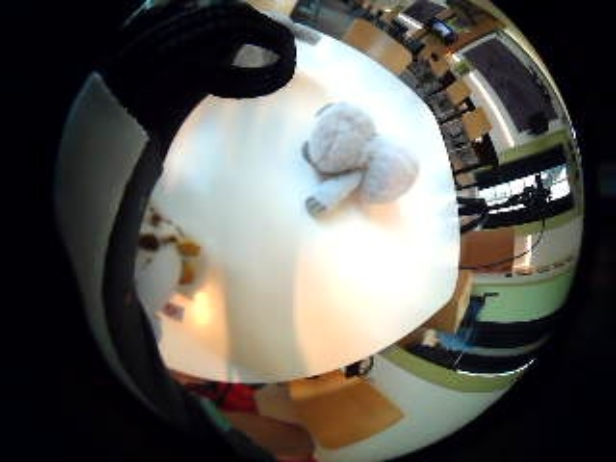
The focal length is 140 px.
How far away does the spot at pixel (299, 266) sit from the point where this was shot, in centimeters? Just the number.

16.8

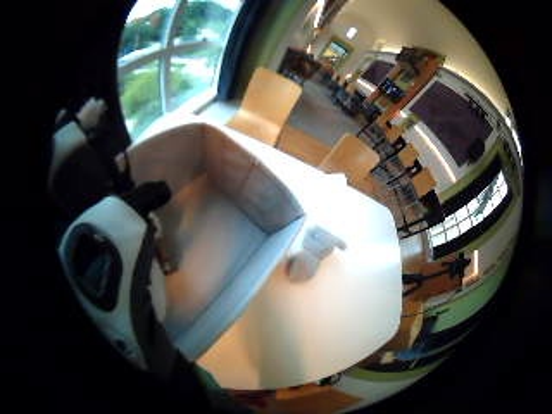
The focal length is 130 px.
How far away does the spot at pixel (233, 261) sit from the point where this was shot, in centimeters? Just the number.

24.6

